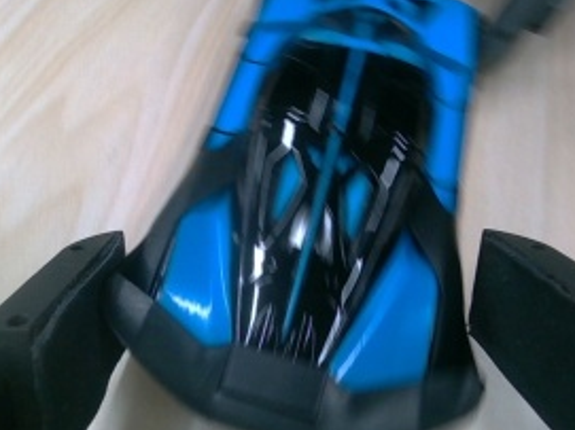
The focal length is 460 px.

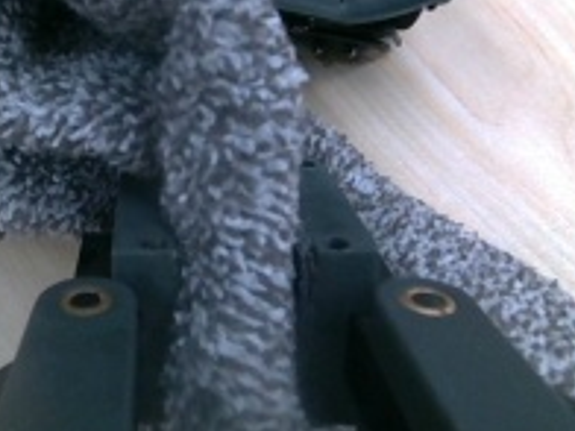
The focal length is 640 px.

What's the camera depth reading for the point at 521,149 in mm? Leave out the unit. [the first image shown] 149
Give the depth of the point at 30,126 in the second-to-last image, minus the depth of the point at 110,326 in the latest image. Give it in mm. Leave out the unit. 74
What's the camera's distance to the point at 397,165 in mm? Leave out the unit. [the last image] 148
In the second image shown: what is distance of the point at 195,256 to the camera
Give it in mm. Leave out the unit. 79
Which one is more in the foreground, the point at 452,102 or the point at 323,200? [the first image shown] point at 323,200
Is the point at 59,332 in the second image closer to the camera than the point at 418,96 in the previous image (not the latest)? Yep
